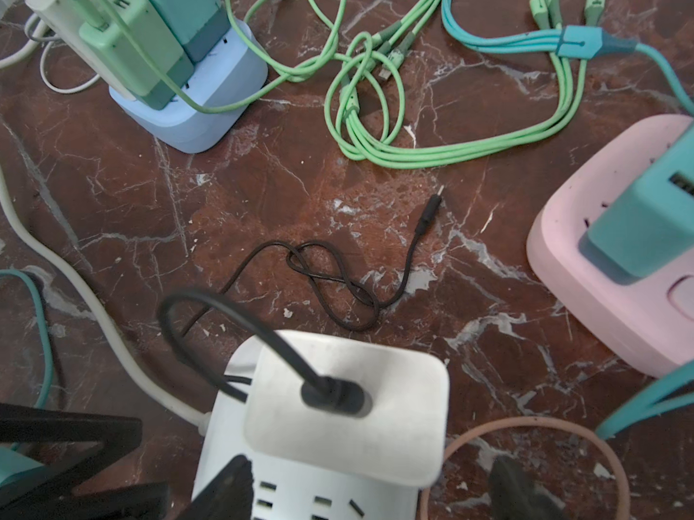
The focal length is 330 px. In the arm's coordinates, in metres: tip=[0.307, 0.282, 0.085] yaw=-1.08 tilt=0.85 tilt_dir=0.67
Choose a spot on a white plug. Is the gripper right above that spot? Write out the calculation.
White plug: at (398, 423)
Where the gripper would land: (362, 470)
Error right in the picture ≈ 0.012 m
Error up in the picture ≈ 0.012 m
Picture right, in the arm's axes = (cos(yaw), sin(yaw)) = (cos(-1.08), sin(-1.08)) = (0.471, -0.882)
Picture up, in the arm's axes = (-sin(yaw), cos(yaw)) = (0.882, 0.471)
Move = error right · picture right + error up · picture up = 0.012 · (0.471, -0.882) + 0.012 · (0.882, 0.471) = (0.016, -0.005) m
Goal = tip + move = (0.307, 0.282) + (0.016, -0.005) = (0.323, 0.277) m
Length of the move = √(0.016² + (-0.005)²) = 0.017 m
Lined up (within 0.02 m)? 0.017 < 0.02, so yes
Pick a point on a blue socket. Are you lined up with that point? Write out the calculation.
Blue socket: at (190, 132)
Where the gripper would land: (362, 470)
Error right in the picture ≈ -0.132 m
Error up in the picture ≈ 0.187 m
Picture right, in the arm's axes = (cos(yaw), sin(yaw)) = (cos(-1.08), sin(-1.08)) = (0.471, -0.882)
Picture up, in the arm's axes = (-sin(yaw), cos(yaw)) = (0.882, 0.471)
Move = error right · picture right + error up · picture up = -0.132 · (0.471, -0.882) + 0.187 · (0.882, 0.471) = (0.103, 0.205) m
Goal = tip + move = (0.307, 0.282) + (0.103, 0.205) = (0.410, 0.487) m
Length of the move = √(0.103² + 0.205²) = 0.229 m
Lined up (within 0.02 m)? 0.229 ≥ 0.02, so no
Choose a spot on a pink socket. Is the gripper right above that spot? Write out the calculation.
Pink socket: at (665, 294)
Where the gripper would land: (362, 470)
Error right in the picture ≈ 0.118 m
Error up in the picture ≈ 0.057 m
Picture right, in the arm's axes = (cos(yaw), sin(yaw)) = (cos(-1.08), sin(-1.08)) = (0.471, -0.882)
Picture up, in the arm's axes = (-sin(yaw), cos(yaw)) = (0.882, 0.471)
Move = error right · picture right + error up · picture up = 0.118 · (0.471, -0.882) + 0.057 · (0.882, 0.471) = (0.106, -0.077) m
Goal = tip + move = (0.307, 0.282) + (0.106, -0.077) = (0.413, 0.205) m
Length of the move = √(0.106² + (-0.077)²) = 0.131 m
Lined up (within 0.02 m)? 0.131 ≥ 0.02, so no
